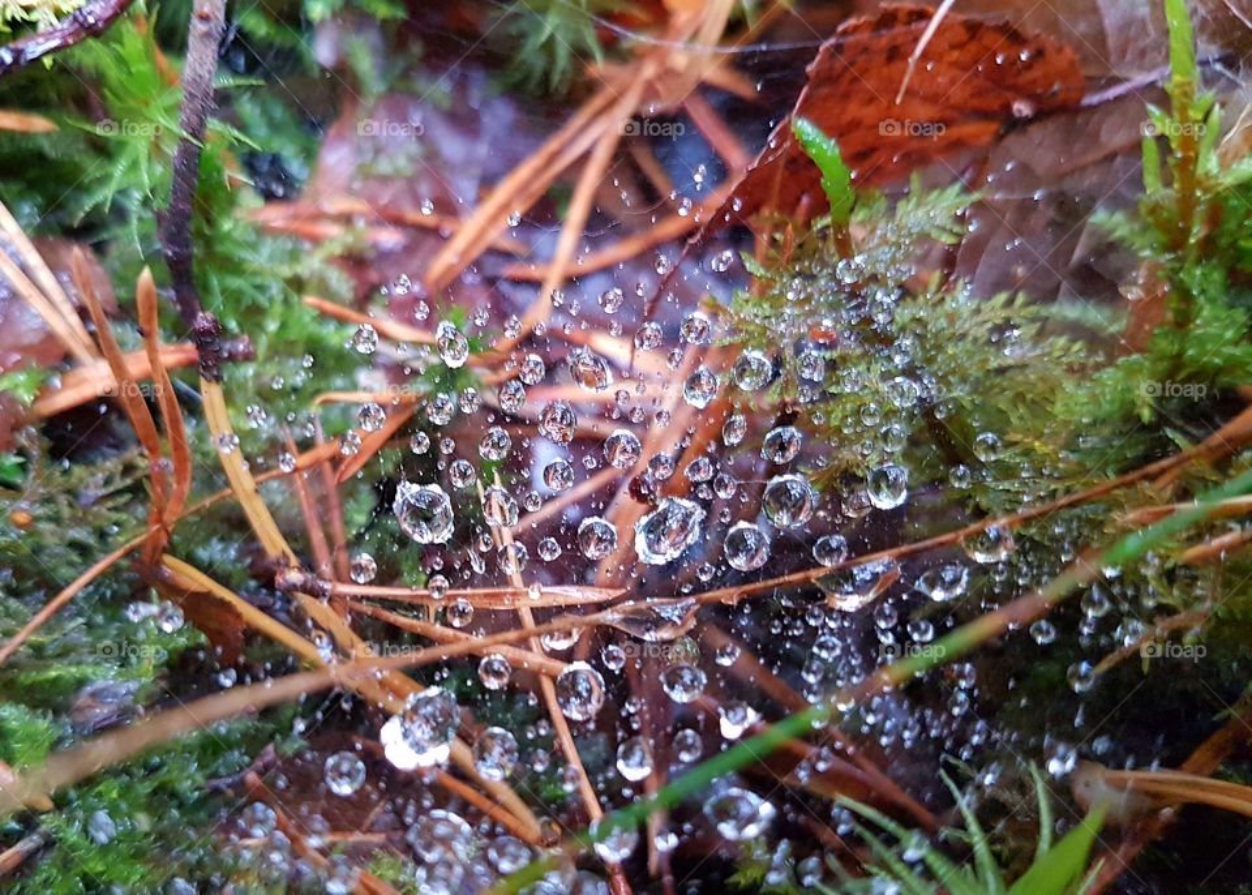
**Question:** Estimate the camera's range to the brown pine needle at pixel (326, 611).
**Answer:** Roughly 7.8 centimetres from the viewpoint.

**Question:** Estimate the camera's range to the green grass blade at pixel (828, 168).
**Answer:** Roughly 7.9 centimetres from the viewpoint.

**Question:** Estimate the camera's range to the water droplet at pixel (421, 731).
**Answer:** Roughly 7.3 centimetres from the viewpoint.

